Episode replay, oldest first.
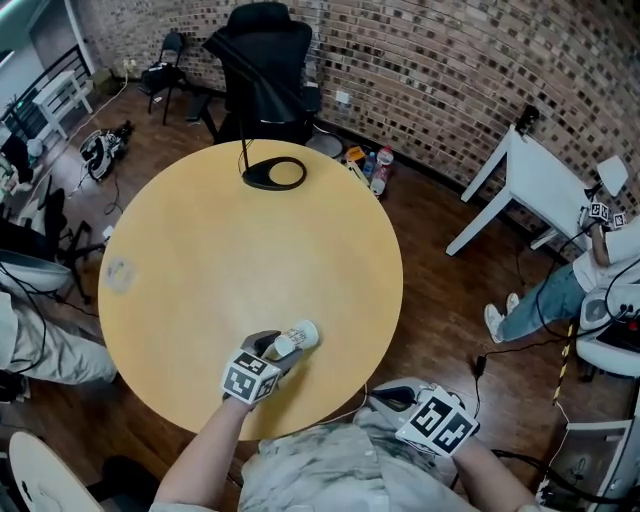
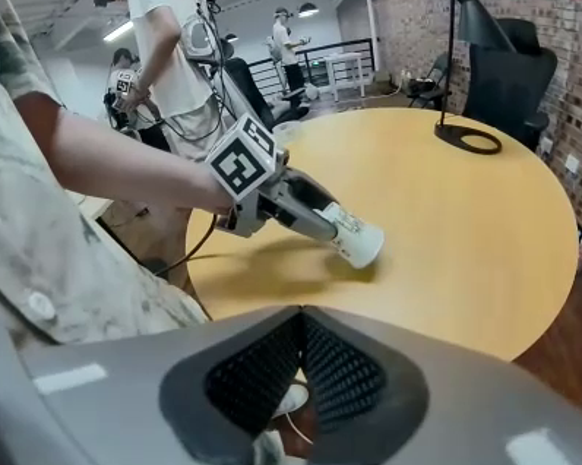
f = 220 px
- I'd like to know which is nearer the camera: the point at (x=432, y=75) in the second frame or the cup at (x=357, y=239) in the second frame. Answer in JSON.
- {"value": "cup at (x=357, y=239) in the second frame"}
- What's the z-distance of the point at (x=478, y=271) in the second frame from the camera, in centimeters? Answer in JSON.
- {"value_cm": 26.4}
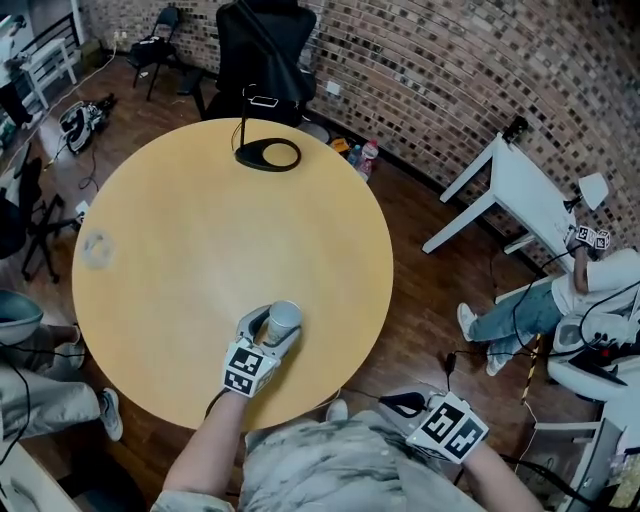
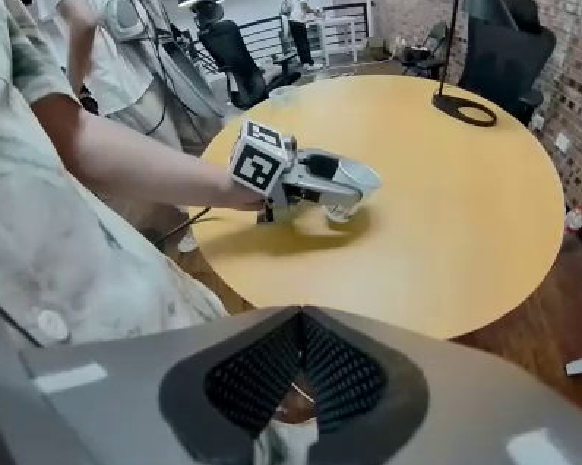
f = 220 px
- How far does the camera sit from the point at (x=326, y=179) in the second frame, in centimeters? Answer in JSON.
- {"value_cm": 51.5}
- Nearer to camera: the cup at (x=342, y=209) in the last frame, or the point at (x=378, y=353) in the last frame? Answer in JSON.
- {"value": "point at (x=378, y=353) in the last frame"}
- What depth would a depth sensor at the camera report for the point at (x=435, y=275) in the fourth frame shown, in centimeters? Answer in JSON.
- {"value_cm": 27.6}
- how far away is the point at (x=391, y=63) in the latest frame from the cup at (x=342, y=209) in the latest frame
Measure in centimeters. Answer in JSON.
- {"value_cm": 346.9}
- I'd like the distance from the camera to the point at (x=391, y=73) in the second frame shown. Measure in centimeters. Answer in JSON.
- {"value_cm": 283.1}
